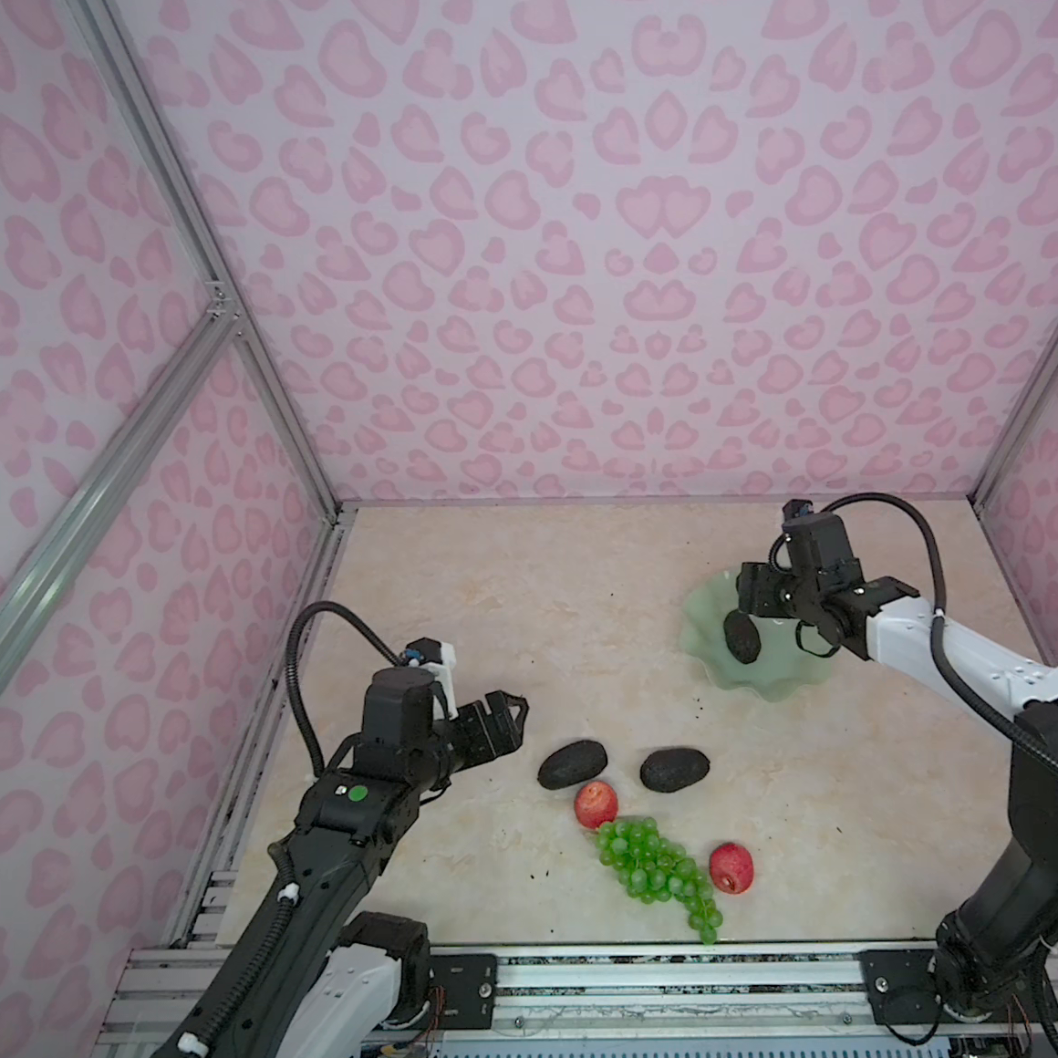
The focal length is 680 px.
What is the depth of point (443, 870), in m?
0.84
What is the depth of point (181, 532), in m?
0.89
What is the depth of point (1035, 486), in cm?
112.8
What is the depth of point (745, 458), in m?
1.20
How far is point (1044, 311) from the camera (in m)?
0.99
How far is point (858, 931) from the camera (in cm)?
79.2
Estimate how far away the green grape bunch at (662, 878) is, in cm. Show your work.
True span ≈ 17.2 cm
Opposite edges: (609, 821), (715, 935)
Span in pixels = √((715 − 609)² + (935 − 821)²) = 156 px
Distance from the camera = focal length × true span ÷ span in pixels = 680 × 17.2 ÷ 156 = 75.0 cm
